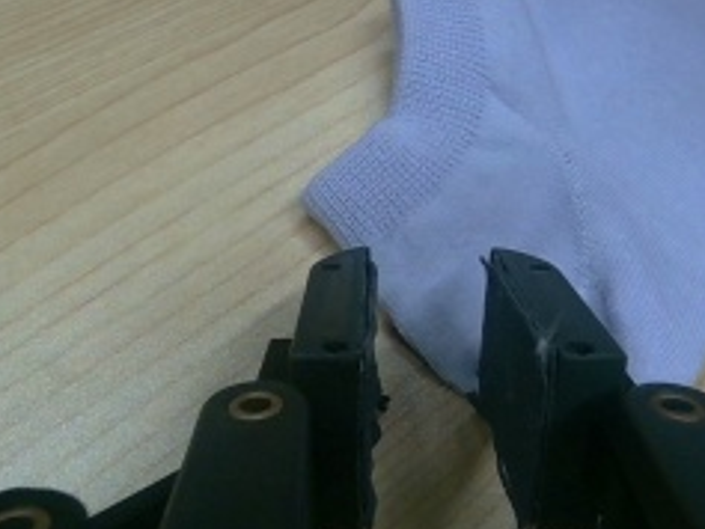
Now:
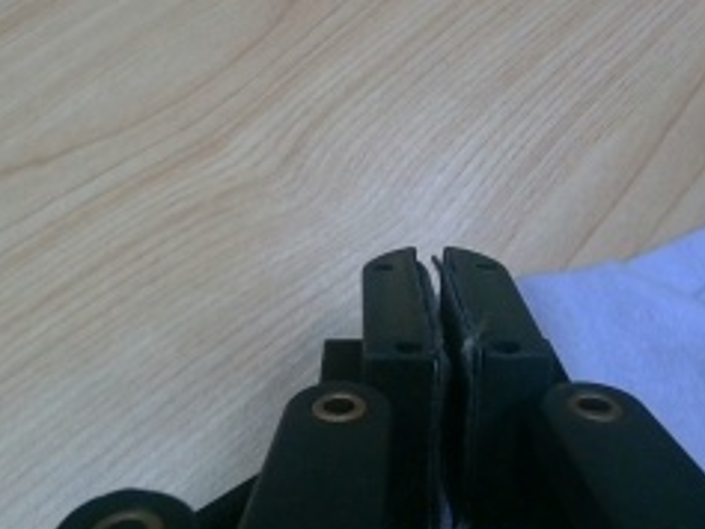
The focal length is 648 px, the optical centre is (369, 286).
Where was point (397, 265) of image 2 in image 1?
on the gripper
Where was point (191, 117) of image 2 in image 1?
out of view
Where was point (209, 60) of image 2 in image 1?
out of view
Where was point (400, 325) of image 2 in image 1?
on the gripper
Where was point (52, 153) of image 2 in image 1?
out of view
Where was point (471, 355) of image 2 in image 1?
on the gripper
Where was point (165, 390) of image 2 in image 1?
out of view
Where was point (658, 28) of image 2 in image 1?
out of view
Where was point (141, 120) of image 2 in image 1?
out of view
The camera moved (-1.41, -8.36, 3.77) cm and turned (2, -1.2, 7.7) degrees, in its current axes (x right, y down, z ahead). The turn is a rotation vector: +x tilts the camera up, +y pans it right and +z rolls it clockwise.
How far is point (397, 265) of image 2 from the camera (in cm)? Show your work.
In image 1: it moves with the camera, so can't triangulate
Depth ≈ 10.0 cm
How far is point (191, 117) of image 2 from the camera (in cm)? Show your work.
In image 1: out of view, so can't triangulate
Depth ≈ 15.2 cm
